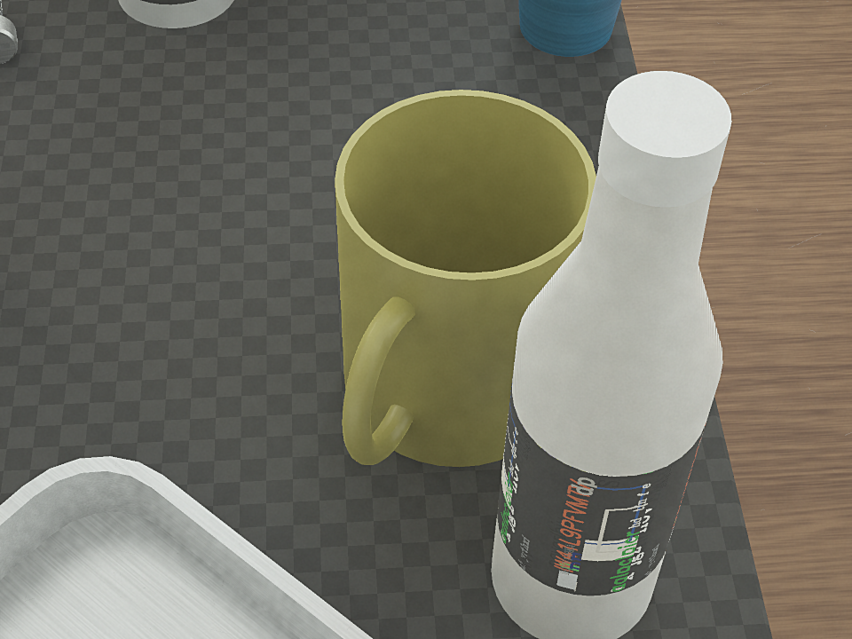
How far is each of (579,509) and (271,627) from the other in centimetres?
13.5

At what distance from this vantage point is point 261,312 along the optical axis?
590 millimetres

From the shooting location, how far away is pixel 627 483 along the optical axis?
411mm

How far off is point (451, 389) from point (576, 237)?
7.6 cm

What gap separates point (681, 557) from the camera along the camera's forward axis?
52.2 centimetres

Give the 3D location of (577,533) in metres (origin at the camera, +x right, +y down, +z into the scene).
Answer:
(0.047, 0.067, 0.437)

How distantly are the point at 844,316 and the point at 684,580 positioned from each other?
1192mm

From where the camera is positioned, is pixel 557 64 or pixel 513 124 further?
pixel 557 64

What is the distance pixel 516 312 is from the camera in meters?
0.474

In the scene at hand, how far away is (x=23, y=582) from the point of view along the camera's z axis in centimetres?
50.7

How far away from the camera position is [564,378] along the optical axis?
1.276ft

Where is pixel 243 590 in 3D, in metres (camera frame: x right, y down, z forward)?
(-0.066, 0.098, 0.504)

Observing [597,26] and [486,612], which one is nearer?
[486,612]

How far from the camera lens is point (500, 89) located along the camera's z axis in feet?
2.226

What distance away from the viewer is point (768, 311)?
5.379ft

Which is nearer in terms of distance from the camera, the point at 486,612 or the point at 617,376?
the point at 617,376

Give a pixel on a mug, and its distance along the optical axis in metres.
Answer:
(456, 216), 0.561 metres

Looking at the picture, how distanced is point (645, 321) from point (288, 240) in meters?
0.274
